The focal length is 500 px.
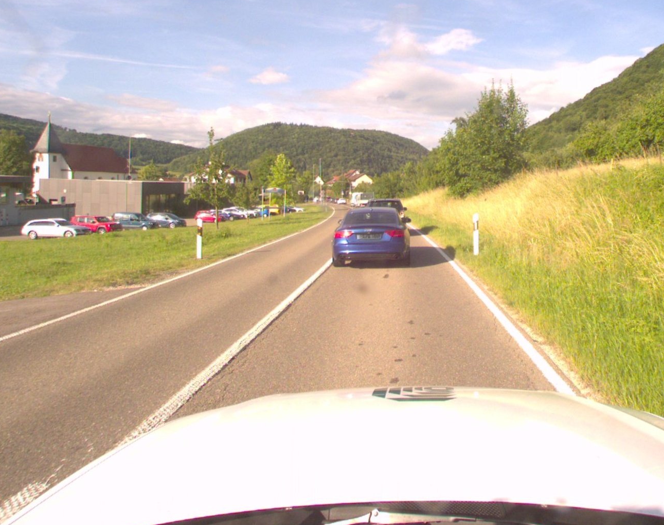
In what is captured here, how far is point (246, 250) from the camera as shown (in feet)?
53.6

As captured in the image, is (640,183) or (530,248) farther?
(640,183)

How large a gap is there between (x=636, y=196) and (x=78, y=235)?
35.8 metres

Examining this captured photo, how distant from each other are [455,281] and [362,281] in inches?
69.2

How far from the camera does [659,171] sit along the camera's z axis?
13.4 metres

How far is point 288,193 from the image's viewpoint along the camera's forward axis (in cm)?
6626

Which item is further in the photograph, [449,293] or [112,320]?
[449,293]

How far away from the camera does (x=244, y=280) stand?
33.5 feet

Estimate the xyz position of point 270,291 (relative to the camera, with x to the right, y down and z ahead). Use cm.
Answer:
(-99, 45, 898)

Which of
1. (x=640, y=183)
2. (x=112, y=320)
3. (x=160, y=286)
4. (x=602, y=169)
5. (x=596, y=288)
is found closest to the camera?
(x=596, y=288)

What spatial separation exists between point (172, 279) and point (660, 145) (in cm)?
1481

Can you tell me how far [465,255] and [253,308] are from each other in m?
6.82

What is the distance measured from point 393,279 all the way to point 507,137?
2587 centimetres

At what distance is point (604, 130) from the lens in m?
49.5

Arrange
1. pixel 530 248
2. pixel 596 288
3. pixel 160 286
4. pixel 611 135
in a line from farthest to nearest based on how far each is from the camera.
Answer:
pixel 611 135 > pixel 530 248 > pixel 160 286 > pixel 596 288

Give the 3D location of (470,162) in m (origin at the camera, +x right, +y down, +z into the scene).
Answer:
(9.88, -6.89, 33.59)

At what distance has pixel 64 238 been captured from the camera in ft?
117

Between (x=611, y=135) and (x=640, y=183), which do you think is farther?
(x=611, y=135)

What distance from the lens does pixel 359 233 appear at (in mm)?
10952

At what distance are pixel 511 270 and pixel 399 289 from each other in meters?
2.25

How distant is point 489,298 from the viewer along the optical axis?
7546 millimetres

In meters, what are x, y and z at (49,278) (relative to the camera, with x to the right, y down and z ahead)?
(-6.82, 0.30, 13.70)

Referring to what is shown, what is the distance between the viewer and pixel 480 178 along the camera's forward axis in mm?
33993
